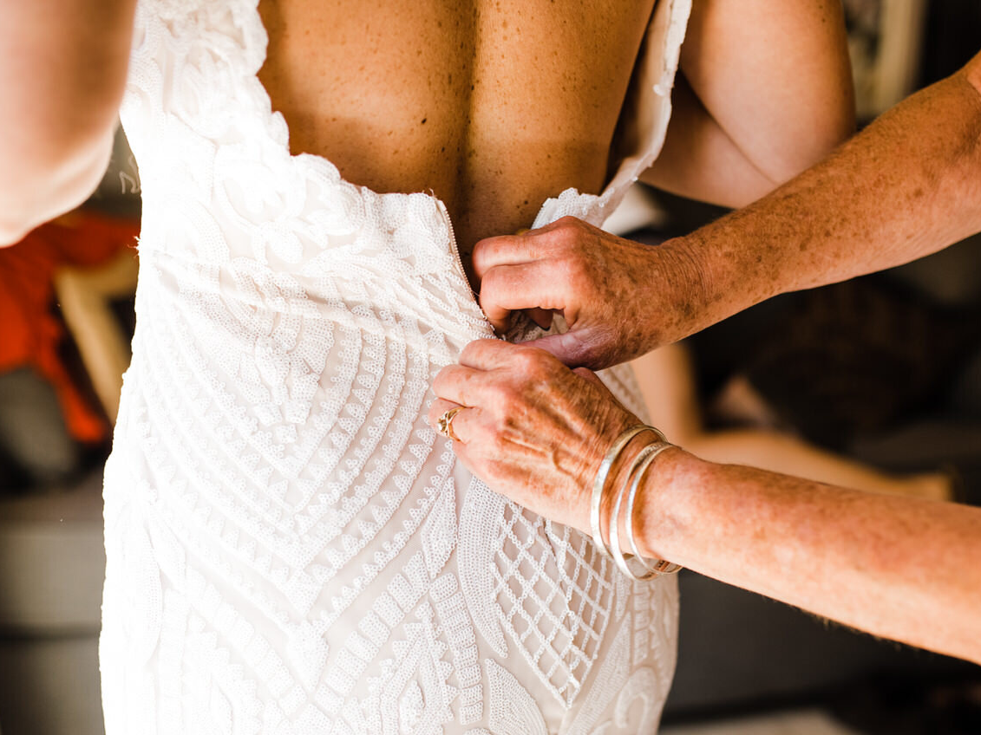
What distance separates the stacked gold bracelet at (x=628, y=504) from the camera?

21.9 in

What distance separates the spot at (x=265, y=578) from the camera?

22.5 in

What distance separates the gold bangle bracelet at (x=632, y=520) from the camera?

21.9 in

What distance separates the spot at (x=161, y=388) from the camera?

23.3 in

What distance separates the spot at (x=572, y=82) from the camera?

25.0 in

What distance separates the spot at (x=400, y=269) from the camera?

23.4 in

